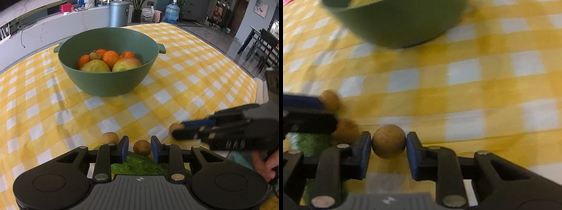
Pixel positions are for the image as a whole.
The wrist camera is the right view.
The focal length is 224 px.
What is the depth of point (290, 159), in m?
0.083
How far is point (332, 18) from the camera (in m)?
0.397
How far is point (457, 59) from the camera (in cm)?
21.5
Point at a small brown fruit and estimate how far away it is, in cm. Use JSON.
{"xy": [389, 145], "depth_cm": 13.2}
